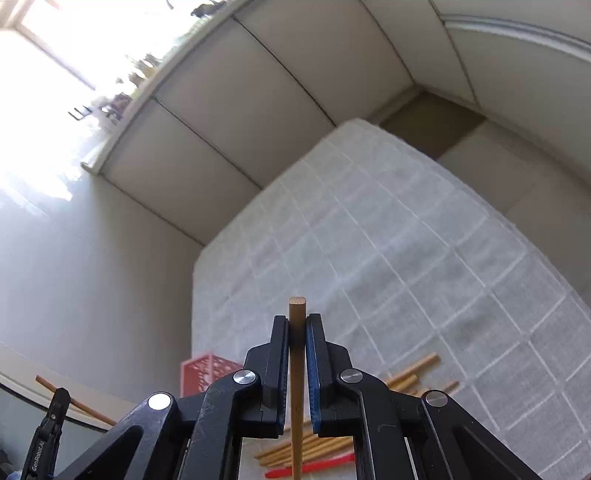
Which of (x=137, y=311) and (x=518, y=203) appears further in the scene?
(x=137, y=311)

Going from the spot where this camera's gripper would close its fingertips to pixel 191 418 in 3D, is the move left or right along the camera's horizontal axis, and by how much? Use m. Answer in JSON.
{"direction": "left", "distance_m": 0.033}

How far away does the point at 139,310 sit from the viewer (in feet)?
2.204

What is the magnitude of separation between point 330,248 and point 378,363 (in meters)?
0.214

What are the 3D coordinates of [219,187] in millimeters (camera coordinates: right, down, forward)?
(-304, -235, 991)

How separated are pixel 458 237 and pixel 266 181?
2.767 feet

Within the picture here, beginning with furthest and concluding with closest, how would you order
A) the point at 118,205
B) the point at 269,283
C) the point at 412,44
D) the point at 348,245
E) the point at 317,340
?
the point at 118,205
the point at 412,44
the point at 269,283
the point at 348,245
the point at 317,340

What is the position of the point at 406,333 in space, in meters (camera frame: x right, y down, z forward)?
(0.137, 0.108, 0.291)

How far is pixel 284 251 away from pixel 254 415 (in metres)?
0.459

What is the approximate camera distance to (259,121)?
87.5 cm

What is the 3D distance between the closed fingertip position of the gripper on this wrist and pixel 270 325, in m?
0.338

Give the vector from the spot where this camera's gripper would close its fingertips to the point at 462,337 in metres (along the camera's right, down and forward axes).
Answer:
(0.189, 0.068, 0.114)

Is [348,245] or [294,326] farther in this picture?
[348,245]

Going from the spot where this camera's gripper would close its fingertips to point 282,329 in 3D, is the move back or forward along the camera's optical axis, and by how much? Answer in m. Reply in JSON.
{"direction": "back", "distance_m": 0.024}

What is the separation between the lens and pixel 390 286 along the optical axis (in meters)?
0.337

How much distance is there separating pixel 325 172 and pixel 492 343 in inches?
18.70

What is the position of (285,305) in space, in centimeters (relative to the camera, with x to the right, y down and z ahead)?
(-1.8, 10.3, 44.6)

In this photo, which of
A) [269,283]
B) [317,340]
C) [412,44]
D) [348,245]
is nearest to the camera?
[317,340]

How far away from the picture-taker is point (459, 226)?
0.308 metres

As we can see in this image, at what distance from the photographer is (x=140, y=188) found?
2.925 feet

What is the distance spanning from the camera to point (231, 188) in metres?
1.011

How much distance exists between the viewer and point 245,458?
32.1cm

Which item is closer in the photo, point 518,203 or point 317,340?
point 317,340

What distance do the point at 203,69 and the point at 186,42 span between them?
0.124m

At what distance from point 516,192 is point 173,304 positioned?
113.3 cm

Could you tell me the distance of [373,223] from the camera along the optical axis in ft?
1.349

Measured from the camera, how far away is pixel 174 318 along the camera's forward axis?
0.770m
